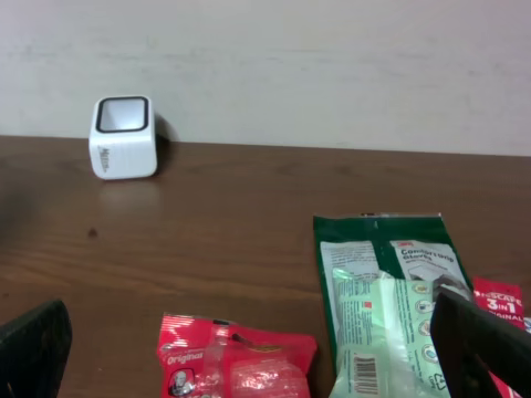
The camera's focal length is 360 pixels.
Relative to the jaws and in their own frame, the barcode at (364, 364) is 7.8 cm right, 12.6 cm down and 9.7 cm forward.
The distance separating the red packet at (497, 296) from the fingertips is 26.5 cm.
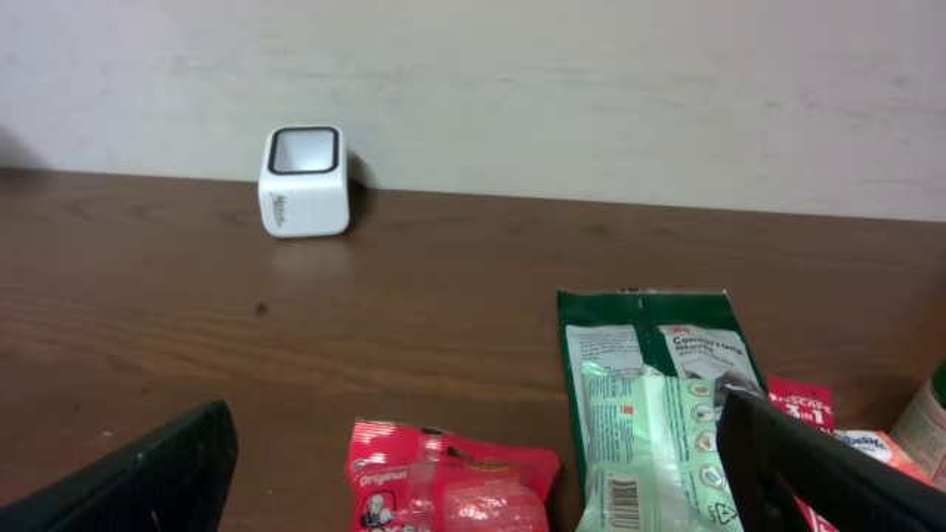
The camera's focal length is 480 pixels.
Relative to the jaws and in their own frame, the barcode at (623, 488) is 7.6 cm right, 12.8 cm down and 9.7 cm forward.
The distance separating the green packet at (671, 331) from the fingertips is 30.1 cm.
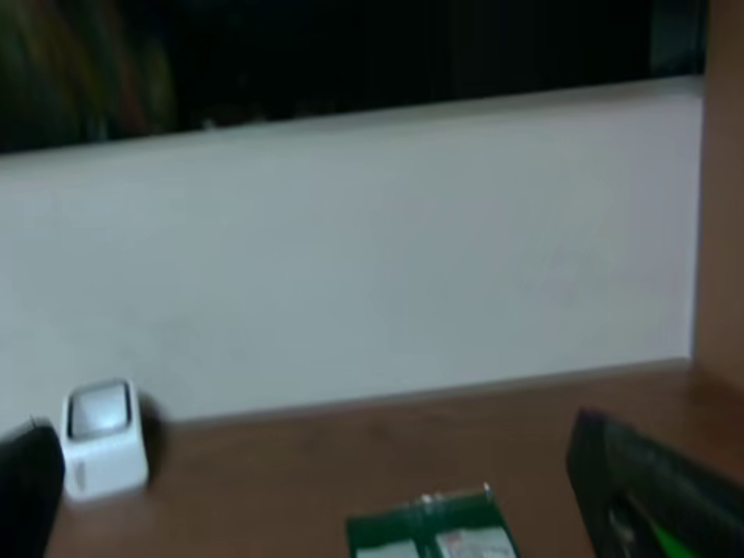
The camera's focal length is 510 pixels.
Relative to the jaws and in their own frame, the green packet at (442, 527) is 12.0 cm right, 31.4 cm down and 23.9 cm forward.
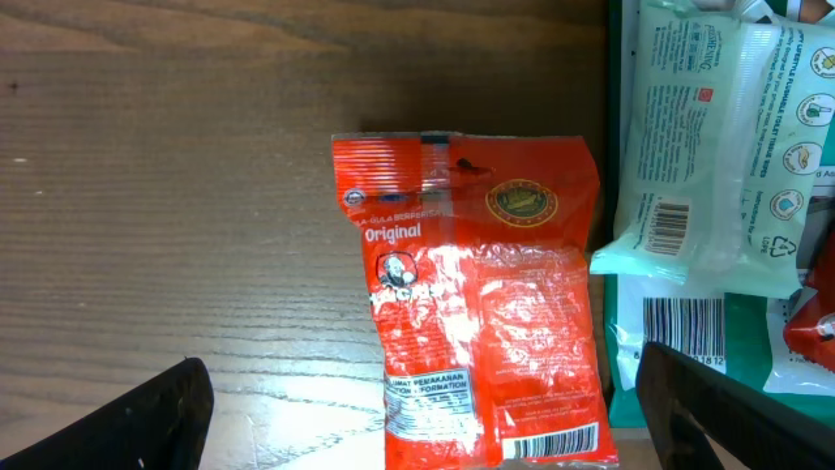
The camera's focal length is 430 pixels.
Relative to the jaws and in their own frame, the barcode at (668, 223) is 10.7 cm right, 0.1 cm up and 9.3 cm forward.
